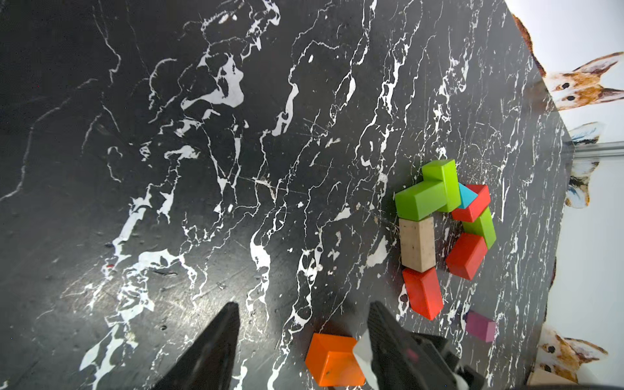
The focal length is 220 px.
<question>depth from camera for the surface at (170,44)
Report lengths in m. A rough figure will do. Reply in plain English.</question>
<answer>Around 0.16 m.</answer>
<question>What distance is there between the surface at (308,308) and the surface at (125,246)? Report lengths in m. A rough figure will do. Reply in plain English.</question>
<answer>Looks like 0.17 m.</answer>
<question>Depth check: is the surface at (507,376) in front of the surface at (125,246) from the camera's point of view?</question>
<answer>No.</answer>
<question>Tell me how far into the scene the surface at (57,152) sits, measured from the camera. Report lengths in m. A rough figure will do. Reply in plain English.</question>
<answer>Approximately 0.13 m.</answer>
